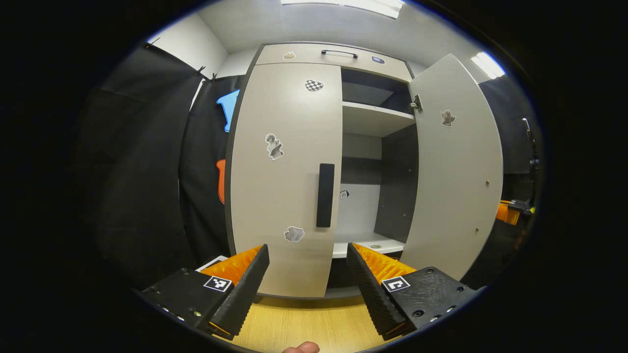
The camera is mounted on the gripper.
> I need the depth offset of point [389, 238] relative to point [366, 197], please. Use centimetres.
-13.4
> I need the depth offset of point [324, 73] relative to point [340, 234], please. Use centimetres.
-32.2
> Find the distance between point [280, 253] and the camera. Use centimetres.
34.4
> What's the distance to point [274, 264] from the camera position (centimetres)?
34.5
